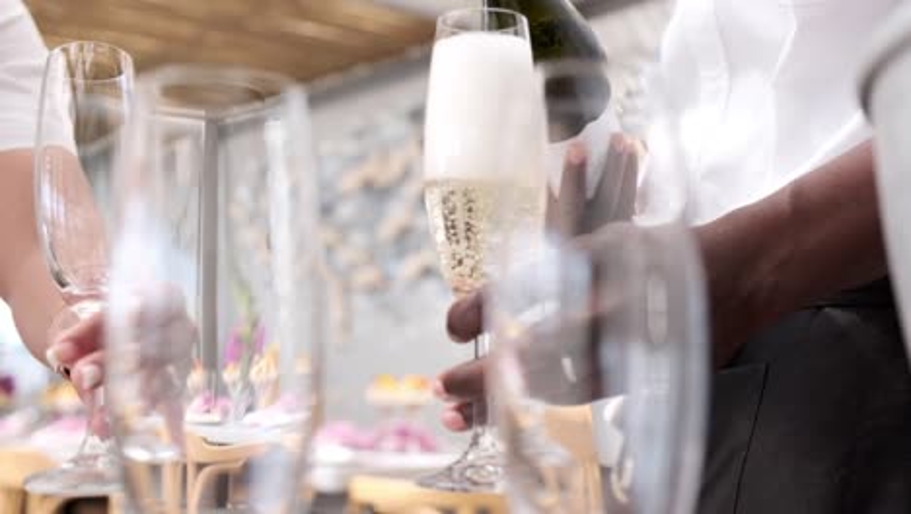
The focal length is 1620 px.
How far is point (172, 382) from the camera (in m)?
0.514
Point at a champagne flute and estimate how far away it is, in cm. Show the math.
Pixel: (477, 176)
Endpoints: (470, 487), (485, 8)
Size in the image = sqrt((485 - 470)^2 + (487 - 8)^2) = 479 px
True size: about 22.0 cm
Depth = focal length * true size / size in the image = 1620 * 22.0 / 479 = 74.4 cm
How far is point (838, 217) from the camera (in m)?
0.641
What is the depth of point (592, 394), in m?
0.488
